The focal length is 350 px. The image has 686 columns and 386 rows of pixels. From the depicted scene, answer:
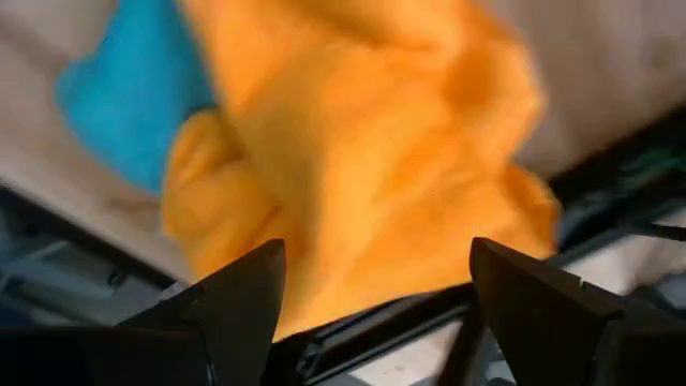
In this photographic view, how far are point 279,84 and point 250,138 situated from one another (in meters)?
0.03

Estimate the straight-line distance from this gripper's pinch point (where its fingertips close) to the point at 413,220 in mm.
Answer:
75

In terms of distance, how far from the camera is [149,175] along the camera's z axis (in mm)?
200

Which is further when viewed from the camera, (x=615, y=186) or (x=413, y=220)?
(x=615, y=186)

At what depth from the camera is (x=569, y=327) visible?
0.215 ft

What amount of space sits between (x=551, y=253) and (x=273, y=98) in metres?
0.19

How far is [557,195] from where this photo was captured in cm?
24.3

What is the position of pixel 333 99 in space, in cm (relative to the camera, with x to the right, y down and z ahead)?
(-0.6, -3.9, 14.2)

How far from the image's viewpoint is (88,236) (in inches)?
9.49

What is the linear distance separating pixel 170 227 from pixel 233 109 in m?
0.08

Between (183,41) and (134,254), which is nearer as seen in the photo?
(183,41)

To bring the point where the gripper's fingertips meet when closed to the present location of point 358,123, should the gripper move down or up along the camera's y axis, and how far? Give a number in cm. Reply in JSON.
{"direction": "up", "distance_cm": 4.7}

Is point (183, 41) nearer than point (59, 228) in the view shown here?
Yes

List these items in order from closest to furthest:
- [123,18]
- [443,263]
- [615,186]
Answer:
[123,18] → [443,263] → [615,186]

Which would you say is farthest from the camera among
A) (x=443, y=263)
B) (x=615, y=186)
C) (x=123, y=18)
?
(x=615, y=186)

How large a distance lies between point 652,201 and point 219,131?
0.915ft

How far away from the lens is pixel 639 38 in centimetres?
19.4

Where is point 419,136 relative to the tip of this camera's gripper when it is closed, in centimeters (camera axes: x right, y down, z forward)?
(2.2, -4.4, 4.8)

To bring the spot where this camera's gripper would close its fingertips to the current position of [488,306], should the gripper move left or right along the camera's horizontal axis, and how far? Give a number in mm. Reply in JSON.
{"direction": "right", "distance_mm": 27}

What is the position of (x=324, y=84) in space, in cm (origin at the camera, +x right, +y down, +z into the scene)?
(-1.0, -4.5, 14.3)

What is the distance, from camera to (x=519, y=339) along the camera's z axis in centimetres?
8.1

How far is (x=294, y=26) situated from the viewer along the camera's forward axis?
0.14m

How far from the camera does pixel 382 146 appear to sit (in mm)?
150

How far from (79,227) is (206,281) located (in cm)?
22.2

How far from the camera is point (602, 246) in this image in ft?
0.84

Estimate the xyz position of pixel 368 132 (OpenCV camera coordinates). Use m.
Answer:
(0.008, -0.025, 0.145)

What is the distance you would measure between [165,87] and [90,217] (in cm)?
12.3
